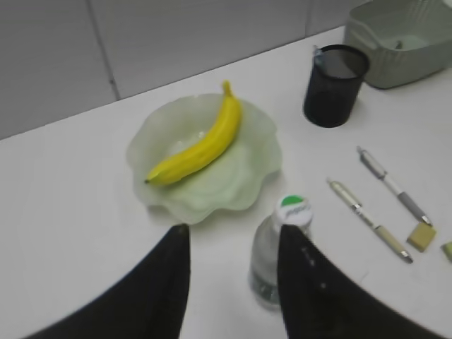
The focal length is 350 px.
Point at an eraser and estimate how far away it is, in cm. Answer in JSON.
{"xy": [421, 236], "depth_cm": 43.4}
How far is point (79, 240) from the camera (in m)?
0.46
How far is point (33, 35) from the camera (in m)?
0.49
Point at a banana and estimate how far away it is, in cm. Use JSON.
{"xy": [186, 162], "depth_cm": 48.3}
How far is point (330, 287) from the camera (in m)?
0.08
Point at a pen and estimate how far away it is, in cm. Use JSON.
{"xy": [347, 197], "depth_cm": 47.5}
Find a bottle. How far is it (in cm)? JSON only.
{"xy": [292, 208], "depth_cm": 28.4}
